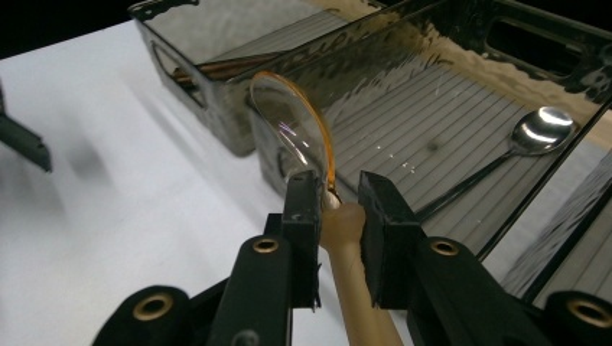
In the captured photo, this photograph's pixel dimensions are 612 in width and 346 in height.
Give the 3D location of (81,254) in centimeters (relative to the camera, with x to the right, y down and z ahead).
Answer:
(-15.3, 5.6, 21.2)

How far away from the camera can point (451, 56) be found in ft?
1.124

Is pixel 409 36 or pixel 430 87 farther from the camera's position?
pixel 430 87

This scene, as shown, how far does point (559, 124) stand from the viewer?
24.7 cm

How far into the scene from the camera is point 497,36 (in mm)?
301

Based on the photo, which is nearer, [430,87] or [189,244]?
[189,244]

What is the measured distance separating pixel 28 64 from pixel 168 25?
192 millimetres

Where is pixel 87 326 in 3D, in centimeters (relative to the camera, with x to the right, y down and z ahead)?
(-12.9, 9.1, 18.3)

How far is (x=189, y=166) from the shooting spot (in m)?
0.258

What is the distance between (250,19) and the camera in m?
0.361

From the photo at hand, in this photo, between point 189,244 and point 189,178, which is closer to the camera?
point 189,244

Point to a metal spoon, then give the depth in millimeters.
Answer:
(505, 154), 258 millimeters

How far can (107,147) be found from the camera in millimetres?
275

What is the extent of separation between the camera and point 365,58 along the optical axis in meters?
0.277

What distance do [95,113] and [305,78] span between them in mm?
212

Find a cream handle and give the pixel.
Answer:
[352, 263]

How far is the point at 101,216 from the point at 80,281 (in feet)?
0.159

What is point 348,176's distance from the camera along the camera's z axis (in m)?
0.249

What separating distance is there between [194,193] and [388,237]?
0.200 meters
